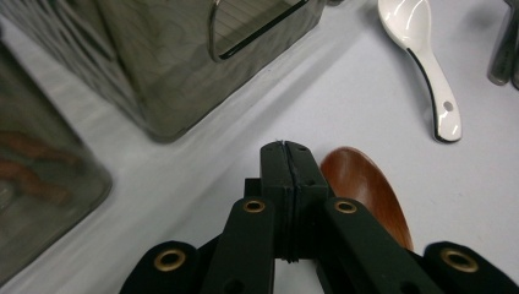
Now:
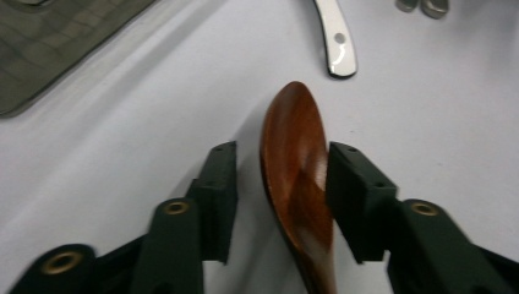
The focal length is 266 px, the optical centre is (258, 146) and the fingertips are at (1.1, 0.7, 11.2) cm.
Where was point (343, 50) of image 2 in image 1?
[450, 117]
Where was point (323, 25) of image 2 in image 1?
[433, 93]
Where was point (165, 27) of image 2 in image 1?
[289, 76]
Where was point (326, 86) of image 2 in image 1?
[433, 148]
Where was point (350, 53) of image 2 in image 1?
[457, 120]
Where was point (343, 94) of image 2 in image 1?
[449, 158]
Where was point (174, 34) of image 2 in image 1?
[297, 84]
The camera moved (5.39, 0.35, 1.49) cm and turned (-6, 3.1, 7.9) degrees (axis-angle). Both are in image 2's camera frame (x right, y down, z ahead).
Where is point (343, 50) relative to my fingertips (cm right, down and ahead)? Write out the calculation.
Same point in image 1: (450, 117)
Lens distortion: small
Corrected for the turn = (450, 117) rotated by (6, -3.1, -7.9) degrees = (425, 65)
Parallax in x = 425 − 343 = 82 px
Pixels from centre = 425 − 258 = 167 px
Depth = (focal length × move right − pixels from centre × move ahead) ÷ parallax = (266 × 5.39 − 167 × 1.49) ÷ 82 = (1433.74 − 248.83) ÷ 82 = 1184.91 ÷ 82 = 14.5 cm
Right of the camera = (x − centre x) × depth ÷ focal length = (343 − 258) × 14.5 ÷ 266 = 4.6 cm
Down from the camera = (y − centre y) × depth ÷ focal length = (50 − 146) × 14.5 ÷ 266 = -5.2 cm
From the fingertips = (right, down, depth) − fingertips = (4.6, -5.2, 14.5) − (1.1, 0.7, 11.2) = (3.5, -5.9, 3.3) cm
If I closed now, would that point be between the fingertips? no
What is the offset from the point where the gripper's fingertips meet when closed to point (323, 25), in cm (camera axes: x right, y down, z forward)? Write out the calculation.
Same point in image 1: (433, 93)
Lens distortion: small
Corrected for the turn = (433, 93) rotated by (6, -3.1, -7.9) degrees = (407, 43)
Parallax in x = 407 − 323 = 84 px
Pixels from centre = 407 − 258 = 149 px
Depth = (focal length × move right − pixels from centre × move ahead) ÷ parallax = (266 × 5.39 − 149 × 1.49) ÷ 84 = (1433.74 − 222.01) ÷ 84 = 1211.73 ÷ 84 = 14.4 cm
Right of the camera = (x − centre x) × depth ÷ focal length = (323 − 258) × 14.4 ÷ 266 = 3.5 cm
Down from the camera = (y − centre y) × depth ÷ focal length = (25 − 146) × 14.4 ÷ 266 = -6.6 cm
From the fingertips = (right, down, depth) − fingertips = (3.5, -6.6, 14.4) − (1.1, 0.7, 11.2) = (2.4, -7.3, 3.2) cm
If I closed now, would that point be between the fingertips? no
